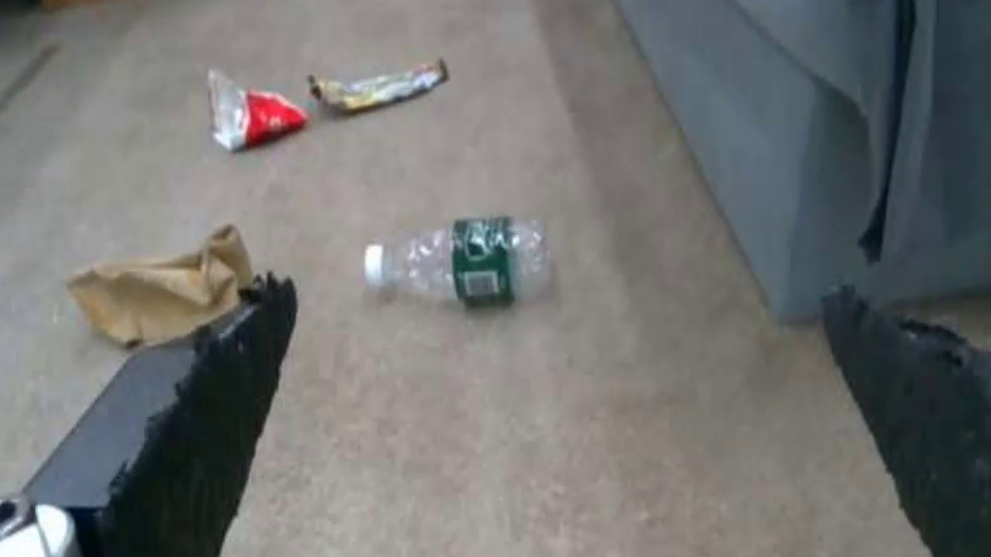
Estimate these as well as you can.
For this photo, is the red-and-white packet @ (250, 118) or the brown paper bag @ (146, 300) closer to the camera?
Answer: The brown paper bag sits closer.
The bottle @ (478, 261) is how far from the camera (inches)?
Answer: About 23 in.
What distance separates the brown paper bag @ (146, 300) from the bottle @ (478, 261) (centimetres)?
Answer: ~34 cm
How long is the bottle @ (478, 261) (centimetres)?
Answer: That's around 18 cm.
